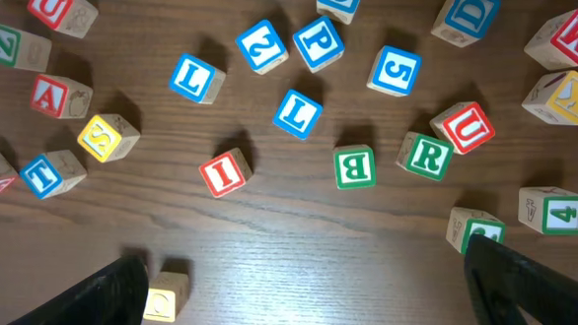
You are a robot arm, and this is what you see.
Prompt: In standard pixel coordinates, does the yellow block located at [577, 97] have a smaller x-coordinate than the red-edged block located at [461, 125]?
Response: no

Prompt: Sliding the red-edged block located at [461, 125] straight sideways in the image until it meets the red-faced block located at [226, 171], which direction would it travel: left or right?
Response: left

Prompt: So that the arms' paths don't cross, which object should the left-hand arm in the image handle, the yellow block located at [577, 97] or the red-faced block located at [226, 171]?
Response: the red-faced block

